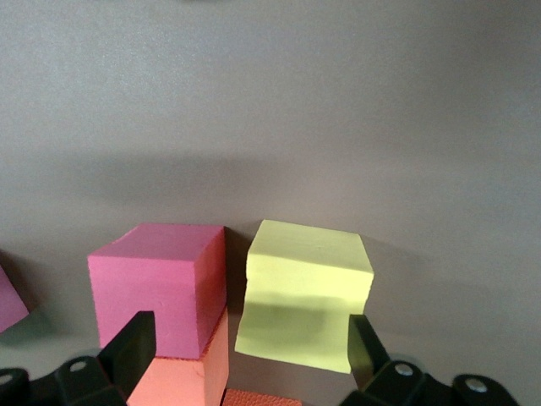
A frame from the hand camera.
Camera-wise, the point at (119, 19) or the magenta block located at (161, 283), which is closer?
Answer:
The magenta block located at (161, 283).
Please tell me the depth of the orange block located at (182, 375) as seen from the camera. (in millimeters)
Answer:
183 millimeters.
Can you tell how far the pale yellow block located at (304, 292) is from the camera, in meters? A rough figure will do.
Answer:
0.16 meters.
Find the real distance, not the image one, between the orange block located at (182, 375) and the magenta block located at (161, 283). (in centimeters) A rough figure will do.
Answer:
6 centimeters.
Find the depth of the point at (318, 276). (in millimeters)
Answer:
161 millimeters.
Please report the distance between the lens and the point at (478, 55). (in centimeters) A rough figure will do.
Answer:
18 centimeters.
